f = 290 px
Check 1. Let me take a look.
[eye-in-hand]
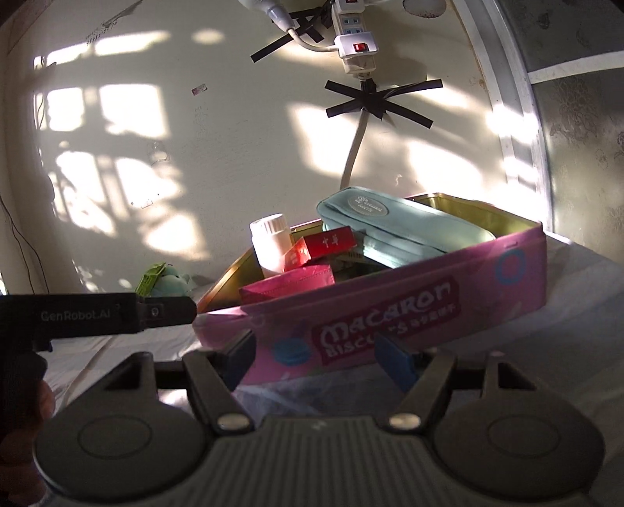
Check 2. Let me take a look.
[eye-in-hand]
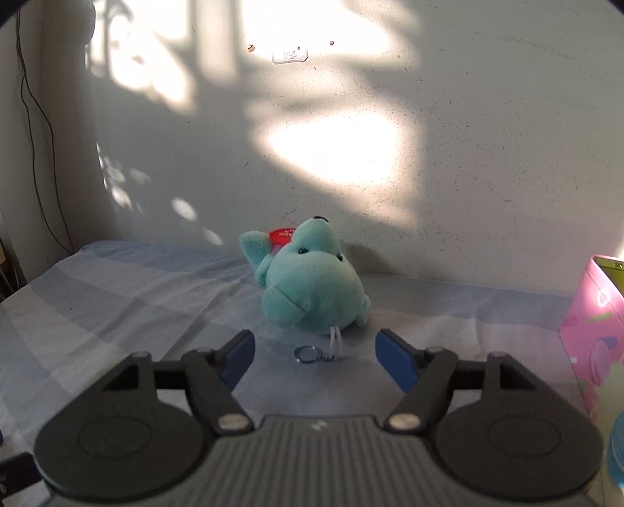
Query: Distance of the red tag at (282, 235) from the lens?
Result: about 22.3 centimeters
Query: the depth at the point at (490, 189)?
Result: about 20.9 centimeters
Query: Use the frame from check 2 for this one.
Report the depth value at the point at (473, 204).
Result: about 22.1 centimeters
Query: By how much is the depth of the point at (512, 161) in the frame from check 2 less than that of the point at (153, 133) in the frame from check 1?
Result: 28.7 centimeters
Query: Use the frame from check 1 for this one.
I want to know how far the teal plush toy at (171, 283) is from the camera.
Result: about 48.2 centimeters
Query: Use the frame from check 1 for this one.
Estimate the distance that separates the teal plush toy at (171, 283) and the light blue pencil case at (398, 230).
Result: about 40.3 centimeters
